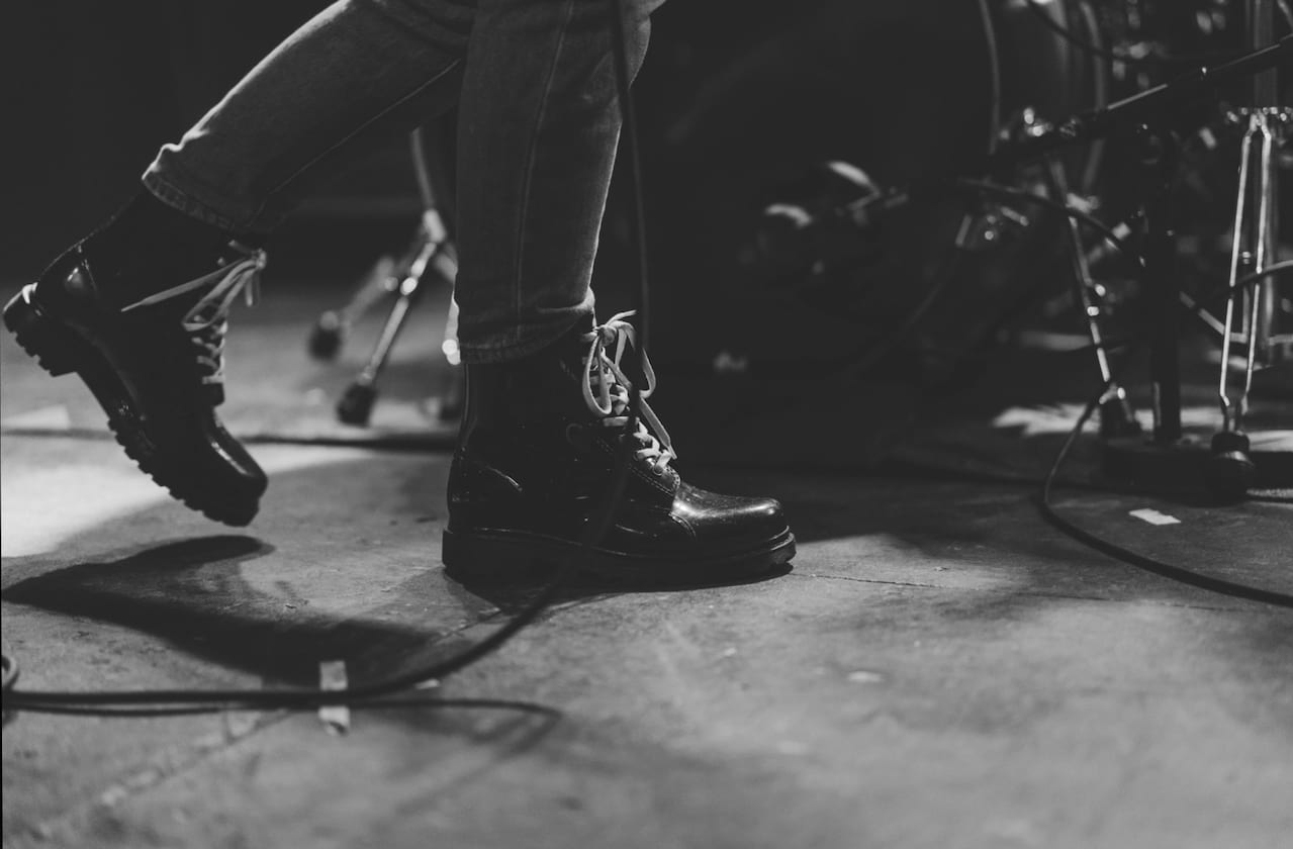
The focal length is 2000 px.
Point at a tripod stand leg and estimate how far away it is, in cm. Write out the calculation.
Position in the image: (1090, 314)
Edges: (1054, 157), (1121, 436)
Size in pixels = √((1121 - 1054)² + (436 - 157)²) = 287 px
True size ≈ 31.3 cm
Depth = focal length × true size / size in pixels = 2000 × 31.3 / 287 = 218.1 cm
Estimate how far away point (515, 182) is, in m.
1.62
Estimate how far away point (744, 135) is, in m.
2.49
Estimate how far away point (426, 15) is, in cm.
167.0
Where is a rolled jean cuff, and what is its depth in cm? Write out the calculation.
Position in the image: (524, 338)
Edges: (463, 361), (592, 311)
Size in pixels = √((592 - 463)² + (361 - 311)²) = 138 px
True size ≈ 11.5 cm
Depth = focal length × true size / size in pixels = 2000 × 11.5 / 138 = 166.7 cm
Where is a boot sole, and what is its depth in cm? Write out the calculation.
Position in the image: (602, 560)
Edges: (441, 552), (784, 562)
Size in pixels = √((784 - 441)² + (562 - 552)²) = 343 px
True size ≈ 29.1 cm
Depth = focal length × true size / size in pixels = 2000 × 29.1 / 343 = 169.7 cm
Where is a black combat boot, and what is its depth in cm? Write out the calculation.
Position in the image: (570, 474)
Edges: (464, 420), (784, 562)
Size in pixels = √((784 - 464)² + (562 - 420)²) = 350 px
True size ≈ 29.7 cm
Depth = focal length × true size / size in pixels = 2000 × 29.7 / 350 = 169.7 cm
